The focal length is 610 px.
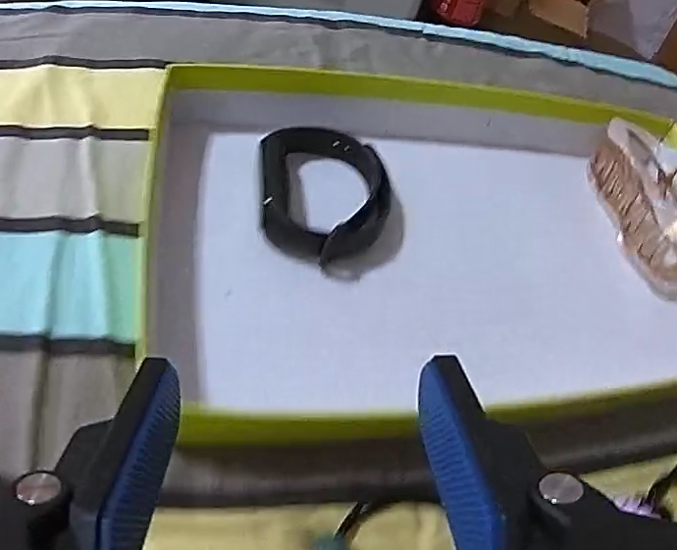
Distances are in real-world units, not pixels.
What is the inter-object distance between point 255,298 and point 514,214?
0.423 ft

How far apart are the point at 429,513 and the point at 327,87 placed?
178 mm

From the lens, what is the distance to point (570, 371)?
0.23 metres

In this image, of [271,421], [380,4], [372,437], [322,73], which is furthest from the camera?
[380,4]

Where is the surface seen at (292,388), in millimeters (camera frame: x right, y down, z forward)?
(-15, 38, 198)

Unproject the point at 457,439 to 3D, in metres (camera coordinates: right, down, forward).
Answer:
(0.020, 0.028, 0.097)

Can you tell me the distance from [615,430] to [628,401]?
0.01 metres

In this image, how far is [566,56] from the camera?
0.37 metres

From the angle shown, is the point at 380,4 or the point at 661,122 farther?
the point at 380,4

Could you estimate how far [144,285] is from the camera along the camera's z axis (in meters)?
0.17

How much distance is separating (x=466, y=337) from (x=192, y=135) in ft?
0.47

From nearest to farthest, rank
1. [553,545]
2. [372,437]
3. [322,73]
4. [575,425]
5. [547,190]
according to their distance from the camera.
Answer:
[553,545] → [372,437] → [575,425] → [322,73] → [547,190]

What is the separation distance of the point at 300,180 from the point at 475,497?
18.5cm

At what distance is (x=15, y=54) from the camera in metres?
0.26

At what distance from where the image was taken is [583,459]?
0.685ft

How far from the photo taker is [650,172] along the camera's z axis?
265 millimetres

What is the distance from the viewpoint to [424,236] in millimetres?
249

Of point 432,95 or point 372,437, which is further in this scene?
point 432,95

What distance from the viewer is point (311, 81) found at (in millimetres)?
251

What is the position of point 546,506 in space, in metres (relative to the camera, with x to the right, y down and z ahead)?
(0.029, 0.033, 0.077)

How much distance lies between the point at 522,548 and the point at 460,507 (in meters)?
0.02

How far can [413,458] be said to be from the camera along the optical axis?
19.7 cm

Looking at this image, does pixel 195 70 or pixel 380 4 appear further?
pixel 380 4
